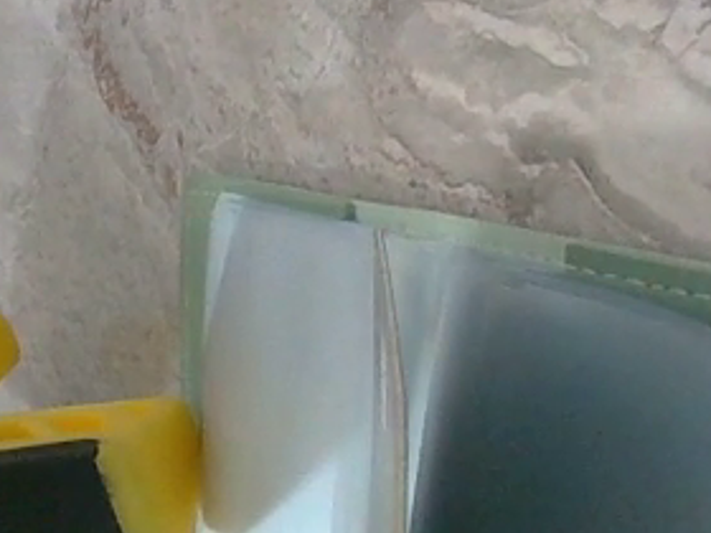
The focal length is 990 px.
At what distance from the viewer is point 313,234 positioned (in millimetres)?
157

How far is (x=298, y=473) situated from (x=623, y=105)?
77 millimetres

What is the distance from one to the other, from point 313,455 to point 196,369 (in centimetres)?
5.3

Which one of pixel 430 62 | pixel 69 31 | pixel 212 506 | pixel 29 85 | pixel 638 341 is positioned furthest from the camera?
pixel 29 85

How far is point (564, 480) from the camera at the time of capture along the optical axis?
10.8cm

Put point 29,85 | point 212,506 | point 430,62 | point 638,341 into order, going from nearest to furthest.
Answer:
point 638,341 → point 430,62 → point 212,506 → point 29,85

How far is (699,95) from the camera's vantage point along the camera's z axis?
4.25 inches

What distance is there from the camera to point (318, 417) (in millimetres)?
152

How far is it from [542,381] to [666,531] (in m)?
0.023

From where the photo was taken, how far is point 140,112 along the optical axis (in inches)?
9.26

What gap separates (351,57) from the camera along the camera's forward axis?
6.45 inches

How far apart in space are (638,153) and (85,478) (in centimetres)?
9.8

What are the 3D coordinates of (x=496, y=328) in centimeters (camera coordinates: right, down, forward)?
(1.7, 0.8, 11.8)

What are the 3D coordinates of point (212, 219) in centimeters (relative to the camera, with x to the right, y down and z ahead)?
(-2.8, -0.9, 19.6)

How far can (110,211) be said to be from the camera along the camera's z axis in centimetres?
24.8

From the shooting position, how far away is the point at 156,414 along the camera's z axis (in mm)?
178

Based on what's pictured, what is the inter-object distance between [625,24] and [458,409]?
50 millimetres

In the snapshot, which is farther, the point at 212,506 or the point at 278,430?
the point at 212,506

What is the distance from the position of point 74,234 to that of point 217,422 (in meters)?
0.107

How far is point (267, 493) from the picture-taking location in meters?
0.166

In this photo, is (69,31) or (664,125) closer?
(664,125)

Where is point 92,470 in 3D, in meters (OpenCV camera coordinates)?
(-0.042, 0.033, 0.157)

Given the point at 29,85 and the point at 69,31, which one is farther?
the point at 29,85
